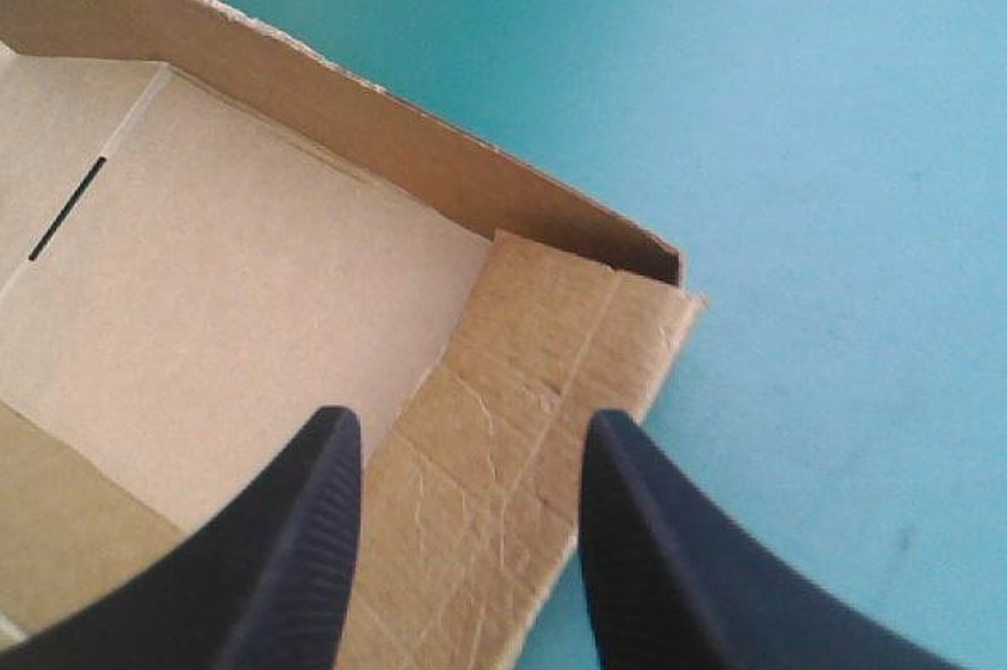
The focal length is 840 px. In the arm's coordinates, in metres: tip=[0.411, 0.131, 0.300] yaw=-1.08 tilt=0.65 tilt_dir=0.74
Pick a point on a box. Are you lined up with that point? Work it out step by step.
Box: at (230, 237)
Where the gripper would land if it went straight down: (541, 472)
Gap right in the image ≈ -0.146 m
Gap up in the image ≈ 0.100 m
Image right, in the arm's axes = (cos(yaw), sin(yaw)) = (cos(-1.08), sin(-1.08)) = (0.471, -0.882)
Image up, in the arm's axes = (-sin(yaw), cos(yaw)) = (0.882, 0.471)
Move = gap right * image right + gap up * image up = -0.146 * (0.471, -0.882) + 0.100 * (0.882, 0.471) = (0.019, 0.176) m
New position = tip + move = (0.411, 0.131) + (0.019, 0.176) = (0.430, 0.307) m
Length of the move = sqrt(0.019^2 + 0.176^2) = 0.177 m
Lined up (within 0.02 m)? 0.177 >= 0.02, so no
